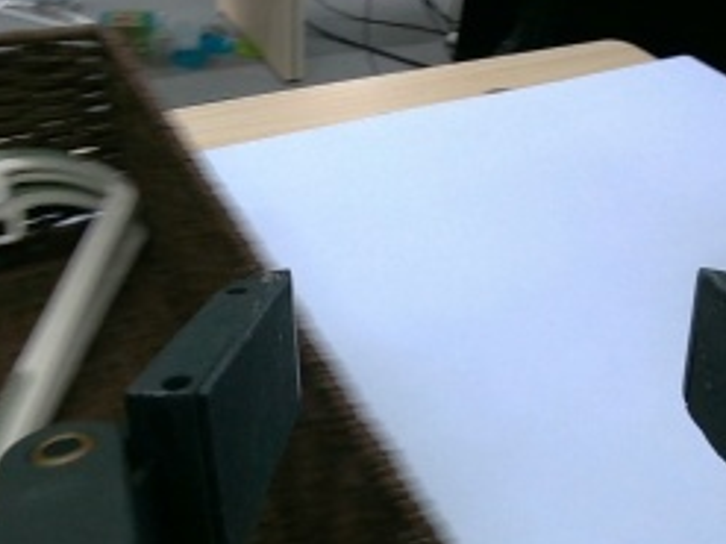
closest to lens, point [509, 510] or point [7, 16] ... point [509, 510]
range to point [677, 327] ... 37 centimeters
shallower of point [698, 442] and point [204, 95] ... point [698, 442]
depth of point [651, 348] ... 35 centimeters
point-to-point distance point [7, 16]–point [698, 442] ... 228 centimeters
